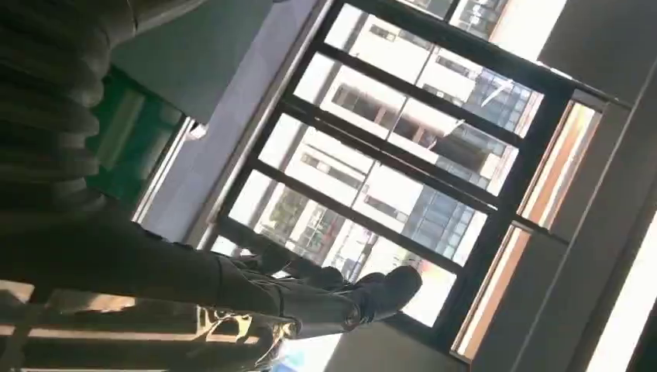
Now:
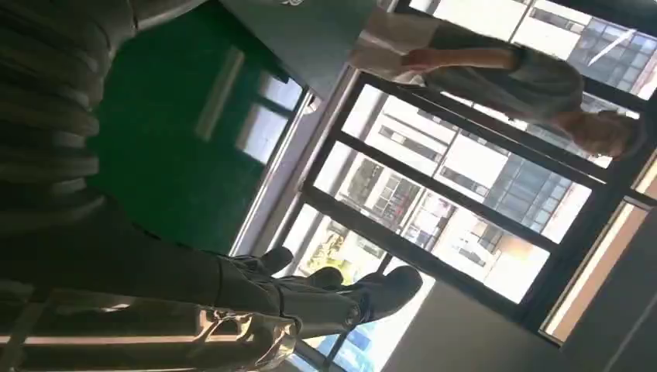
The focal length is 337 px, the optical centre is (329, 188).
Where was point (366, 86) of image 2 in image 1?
[283, 115]
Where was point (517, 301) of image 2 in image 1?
[431, 324]
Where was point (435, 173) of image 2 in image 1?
[354, 203]
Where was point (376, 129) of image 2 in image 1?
[298, 159]
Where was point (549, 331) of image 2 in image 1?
[460, 351]
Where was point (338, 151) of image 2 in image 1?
[256, 180]
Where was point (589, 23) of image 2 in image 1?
[482, 72]
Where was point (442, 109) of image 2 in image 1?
[356, 140]
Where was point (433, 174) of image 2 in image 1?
[352, 204]
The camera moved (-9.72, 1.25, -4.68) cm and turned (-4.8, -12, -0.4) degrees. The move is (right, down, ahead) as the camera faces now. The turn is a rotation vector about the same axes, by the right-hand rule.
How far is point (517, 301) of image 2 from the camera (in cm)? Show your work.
In image 1: (431, 324)
Lens distortion: small
Without the rotation = (431, 324) rotated by (4.8, 12, 0.4) degrees = (509, 304)
Parallax in x = 509 - 517 = -8 px, too small to triangulate
Depth ≈ 269.4 cm
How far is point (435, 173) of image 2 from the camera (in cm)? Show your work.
In image 1: (354, 203)
Lens distortion: small
Without the rotation = (354, 203) rotated by (4.8, 12, 0.4) degrees = (427, 175)
Parallax in x = 427 - 435 = -8 px, too small to triangulate
Depth ≈ 287.0 cm
